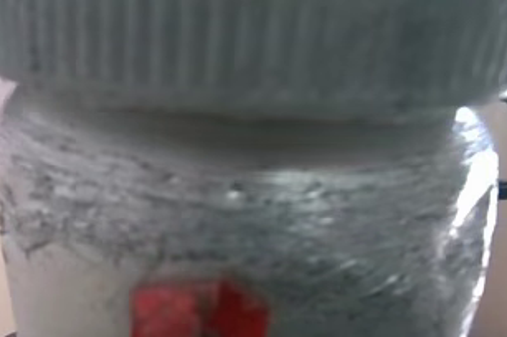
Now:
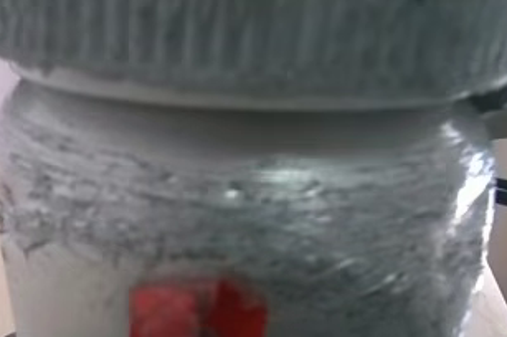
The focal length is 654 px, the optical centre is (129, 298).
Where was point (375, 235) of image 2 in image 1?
moved
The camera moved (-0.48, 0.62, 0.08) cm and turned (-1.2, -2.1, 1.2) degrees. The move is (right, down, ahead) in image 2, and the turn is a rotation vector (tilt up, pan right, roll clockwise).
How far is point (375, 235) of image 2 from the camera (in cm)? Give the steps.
Same point in image 1: it moved, so can't triangulate
Depth ≈ 5.3 cm
